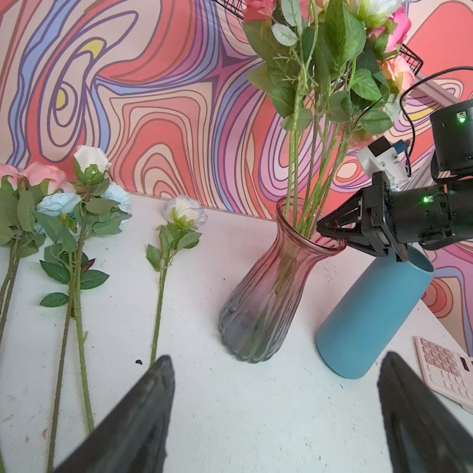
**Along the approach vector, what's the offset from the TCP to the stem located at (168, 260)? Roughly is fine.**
about 344 mm

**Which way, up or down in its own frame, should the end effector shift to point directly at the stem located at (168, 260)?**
down

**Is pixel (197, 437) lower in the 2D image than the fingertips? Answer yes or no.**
yes

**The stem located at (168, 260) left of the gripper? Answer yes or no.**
yes

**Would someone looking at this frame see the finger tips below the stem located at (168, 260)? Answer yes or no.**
yes

